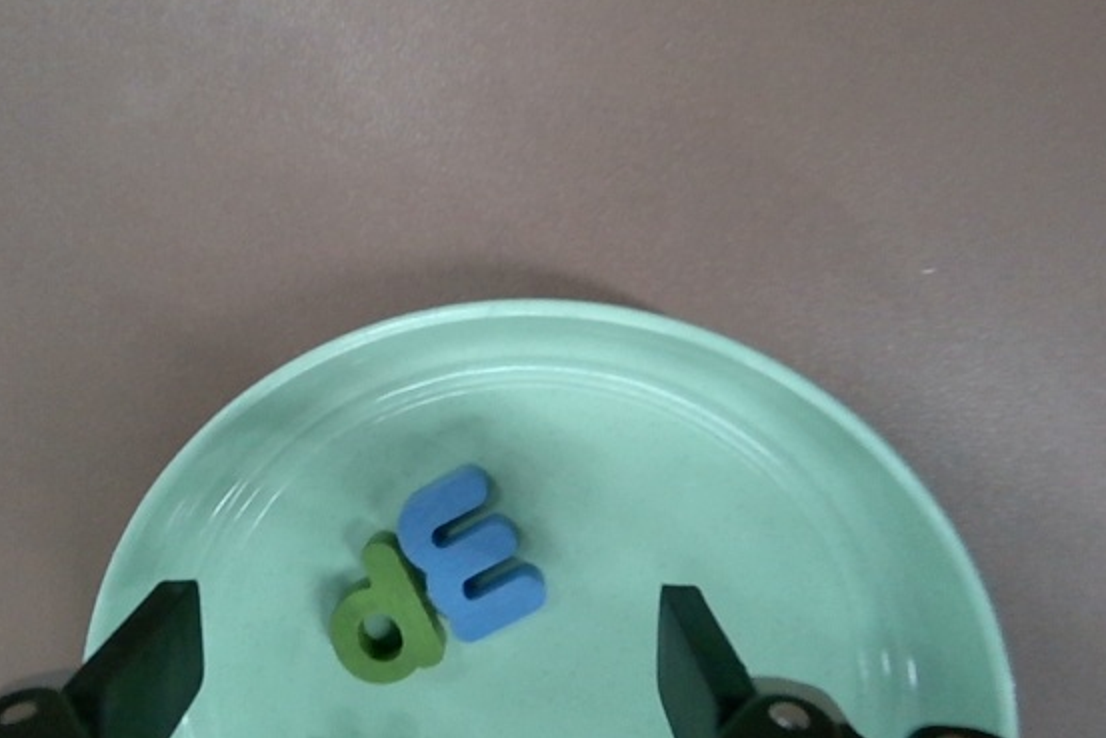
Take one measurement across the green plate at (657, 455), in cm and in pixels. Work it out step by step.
Physical size: about 17.4 cm
Edges: (117, 553), (965, 553)
Apparent size = 965 - 117 = 848 px
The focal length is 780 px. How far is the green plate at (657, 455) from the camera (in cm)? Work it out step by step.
Depth = focal length * physical size / apparent size = 780 * 17.4 / 848 = 16.0 cm
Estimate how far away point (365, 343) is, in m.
0.156
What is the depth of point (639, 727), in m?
0.187
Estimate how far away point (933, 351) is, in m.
0.177
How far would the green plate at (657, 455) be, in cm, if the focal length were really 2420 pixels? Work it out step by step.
Depth = focal length * physical size / apparent size = 2420 * 17.4 / 848 = 49.7 cm
